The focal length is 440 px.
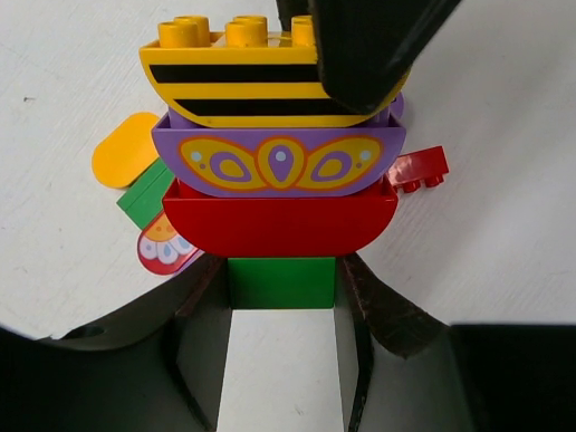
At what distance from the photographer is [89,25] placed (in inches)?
14.24

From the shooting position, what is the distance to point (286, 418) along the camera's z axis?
0.320 metres

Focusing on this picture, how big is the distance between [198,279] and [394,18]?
72 mm

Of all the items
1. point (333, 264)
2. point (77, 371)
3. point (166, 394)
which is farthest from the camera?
point (333, 264)

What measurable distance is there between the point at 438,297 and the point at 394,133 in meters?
0.232

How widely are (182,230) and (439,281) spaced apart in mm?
237

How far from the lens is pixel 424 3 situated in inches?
3.02

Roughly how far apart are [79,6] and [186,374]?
1.238ft

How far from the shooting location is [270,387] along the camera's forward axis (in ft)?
1.059

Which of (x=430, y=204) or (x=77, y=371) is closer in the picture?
(x=77, y=371)

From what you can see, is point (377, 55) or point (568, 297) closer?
point (377, 55)

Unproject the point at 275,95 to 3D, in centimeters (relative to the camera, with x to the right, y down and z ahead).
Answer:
(-0.3, -2.9, 10.3)

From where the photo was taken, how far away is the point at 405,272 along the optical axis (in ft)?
1.036

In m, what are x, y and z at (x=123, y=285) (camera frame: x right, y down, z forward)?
(-0.127, 0.053, 0.342)

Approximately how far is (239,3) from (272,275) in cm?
28.5

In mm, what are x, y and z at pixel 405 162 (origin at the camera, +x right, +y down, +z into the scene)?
(79, -36, 291)

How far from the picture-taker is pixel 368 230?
0.125 metres

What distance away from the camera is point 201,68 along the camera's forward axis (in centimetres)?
10.1

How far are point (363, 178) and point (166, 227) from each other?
0.719ft

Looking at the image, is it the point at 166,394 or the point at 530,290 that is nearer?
the point at 166,394

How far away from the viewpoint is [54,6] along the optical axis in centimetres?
36.7

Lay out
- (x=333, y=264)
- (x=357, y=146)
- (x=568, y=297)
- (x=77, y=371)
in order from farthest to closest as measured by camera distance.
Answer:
(x=568, y=297), (x=333, y=264), (x=357, y=146), (x=77, y=371)

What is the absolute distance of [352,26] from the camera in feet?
0.255
